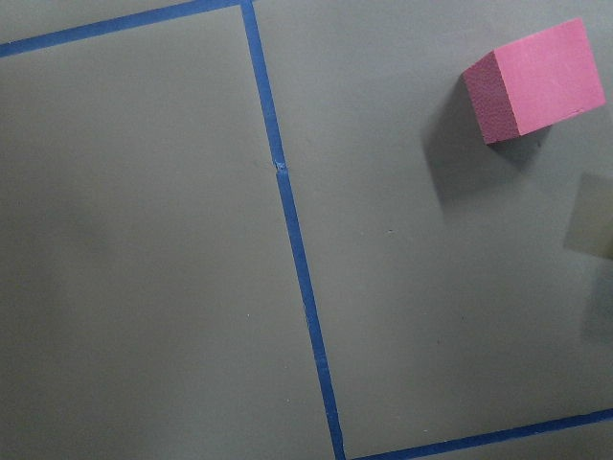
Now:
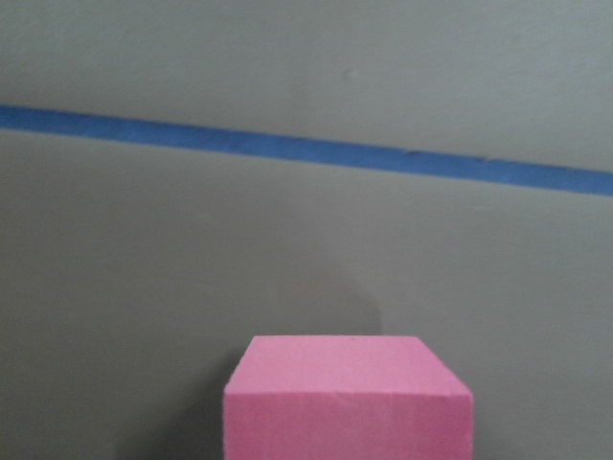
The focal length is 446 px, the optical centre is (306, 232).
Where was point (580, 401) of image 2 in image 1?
out of view
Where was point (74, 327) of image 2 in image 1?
[399, 74]
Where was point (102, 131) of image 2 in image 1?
out of view
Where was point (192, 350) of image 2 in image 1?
[461, 66]
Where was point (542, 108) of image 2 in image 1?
out of view
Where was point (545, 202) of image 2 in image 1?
out of view
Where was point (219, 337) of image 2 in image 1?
[473, 56]
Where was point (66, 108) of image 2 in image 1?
out of view
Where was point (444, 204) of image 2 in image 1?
out of view
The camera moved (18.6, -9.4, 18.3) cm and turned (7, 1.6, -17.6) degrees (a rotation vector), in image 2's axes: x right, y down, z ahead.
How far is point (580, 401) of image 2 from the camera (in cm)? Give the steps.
Same point in image 1: out of view, so can't triangulate
Depth by eye ≈ 18.6 cm
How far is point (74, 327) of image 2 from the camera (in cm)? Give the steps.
Same point in image 1: (399, 74)
Lens distortion: small
Corrected for the turn = (399, 74) rotated by (-7, -1.6, 17.6) degrees = (417, 165)
Shift in x = 417 − 74 = 343 px
Pixels from centre = 417 − 306 = 111 px
Depth = (focal length × move right − pixels from centre × move ahead) ÷ shift = (446 × 18.6 − 111 × 18.3) ÷ 343 = (8295.6 − 2031.3) ÷ 343 = 6264.3 ÷ 343 = 18.3 cm
